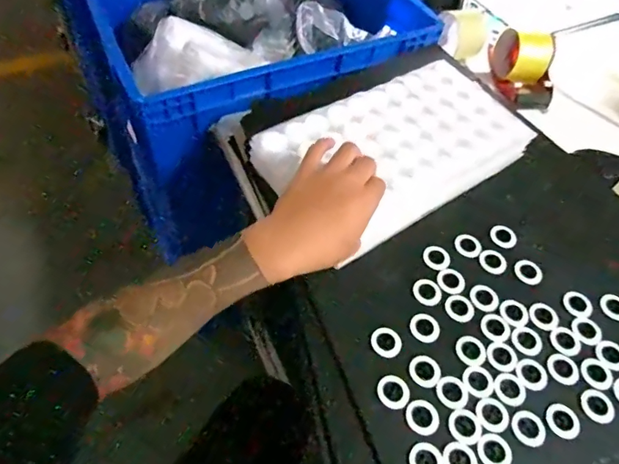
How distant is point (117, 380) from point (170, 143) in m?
0.374

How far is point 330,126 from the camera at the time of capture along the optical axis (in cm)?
53.3

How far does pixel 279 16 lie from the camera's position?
789 millimetres

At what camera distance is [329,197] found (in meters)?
0.398

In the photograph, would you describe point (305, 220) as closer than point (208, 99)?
Yes

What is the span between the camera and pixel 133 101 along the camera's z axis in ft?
1.989

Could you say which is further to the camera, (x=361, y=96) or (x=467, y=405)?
(x=361, y=96)

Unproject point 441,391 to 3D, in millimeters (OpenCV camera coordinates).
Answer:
(121, 146, 432)

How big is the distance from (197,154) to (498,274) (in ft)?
1.505

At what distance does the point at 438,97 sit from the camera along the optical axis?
0.584 m

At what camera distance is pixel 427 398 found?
42.7cm

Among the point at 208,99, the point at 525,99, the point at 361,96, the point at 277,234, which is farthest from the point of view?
the point at 525,99

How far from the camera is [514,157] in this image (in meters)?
0.578

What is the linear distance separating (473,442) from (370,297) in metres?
0.153

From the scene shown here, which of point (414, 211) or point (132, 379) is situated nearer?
point (132, 379)

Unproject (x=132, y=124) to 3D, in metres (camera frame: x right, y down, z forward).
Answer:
(-0.245, -0.148, 0.611)

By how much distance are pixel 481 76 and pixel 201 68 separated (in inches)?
19.16

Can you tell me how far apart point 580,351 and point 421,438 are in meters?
0.188

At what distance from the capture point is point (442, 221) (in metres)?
0.535

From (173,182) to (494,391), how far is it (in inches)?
20.55

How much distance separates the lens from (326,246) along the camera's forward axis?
393mm

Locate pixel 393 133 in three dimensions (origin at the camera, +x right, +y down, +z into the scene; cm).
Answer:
(10.0, -11.9, 54.7)

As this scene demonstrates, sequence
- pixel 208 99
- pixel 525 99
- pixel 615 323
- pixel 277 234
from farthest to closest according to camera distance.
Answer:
1. pixel 525 99
2. pixel 208 99
3. pixel 615 323
4. pixel 277 234
